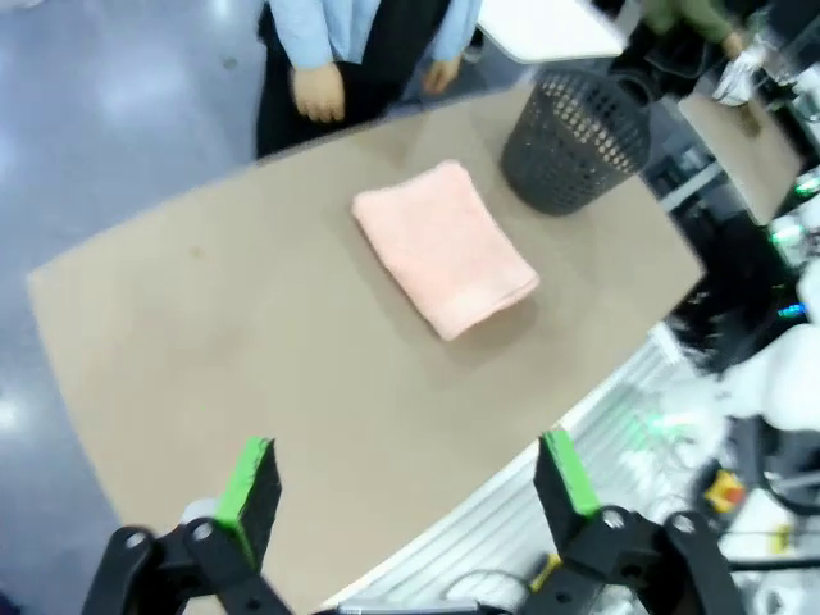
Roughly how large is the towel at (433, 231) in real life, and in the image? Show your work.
Physical span ≈ 24.0 cm
Edges: (401, 183), (490, 315)
Apparent span = sqrt((490 - 401)^2 + (315 - 183)^2) = 159 px
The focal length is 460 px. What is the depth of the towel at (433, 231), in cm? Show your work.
Distance from the camera = focal length * physical span / apparent span = 460 * 24.0 / 159 = 69.4 cm
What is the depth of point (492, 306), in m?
0.641
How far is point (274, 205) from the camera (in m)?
0.673
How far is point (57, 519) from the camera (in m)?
1.053
